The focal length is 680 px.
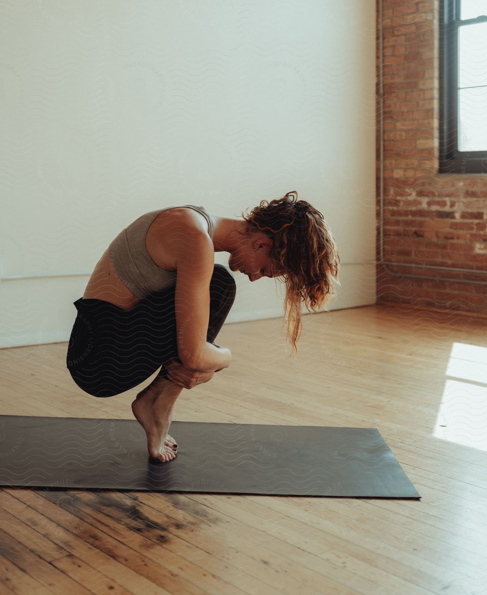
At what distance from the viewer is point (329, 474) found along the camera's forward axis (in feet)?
5.63

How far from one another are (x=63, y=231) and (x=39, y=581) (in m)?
2.13

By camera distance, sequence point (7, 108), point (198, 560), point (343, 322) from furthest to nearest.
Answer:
1. point (343, 322)
2. point (7, 108)
3. point (198, 560)

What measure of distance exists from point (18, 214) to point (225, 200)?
3.59 feet

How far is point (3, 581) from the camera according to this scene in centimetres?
124

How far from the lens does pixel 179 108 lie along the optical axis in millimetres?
3426

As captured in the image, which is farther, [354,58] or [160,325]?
[354,58]

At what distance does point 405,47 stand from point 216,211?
151cm

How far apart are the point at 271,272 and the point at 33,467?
0.79 meters

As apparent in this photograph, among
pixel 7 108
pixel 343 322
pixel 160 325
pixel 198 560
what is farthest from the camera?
pixel 343 322

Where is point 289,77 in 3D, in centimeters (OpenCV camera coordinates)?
(25, -121, 376)

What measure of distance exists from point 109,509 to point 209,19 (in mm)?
2709

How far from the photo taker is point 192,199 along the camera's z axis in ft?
11.6

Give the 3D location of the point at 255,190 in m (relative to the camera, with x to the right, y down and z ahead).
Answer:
(0.07, -0.58, 3.73)

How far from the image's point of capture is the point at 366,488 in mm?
1638

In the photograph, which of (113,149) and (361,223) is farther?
(361,223)

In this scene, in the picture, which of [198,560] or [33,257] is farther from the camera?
[33,257]

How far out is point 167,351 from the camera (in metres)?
1.67

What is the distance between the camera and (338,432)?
2.02 meters

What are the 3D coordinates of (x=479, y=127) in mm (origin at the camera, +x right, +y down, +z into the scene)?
(1272, -918, 3694)

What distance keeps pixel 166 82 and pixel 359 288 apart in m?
1.72

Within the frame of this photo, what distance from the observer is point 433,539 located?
140 centimetres

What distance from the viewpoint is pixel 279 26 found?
3.69 metres
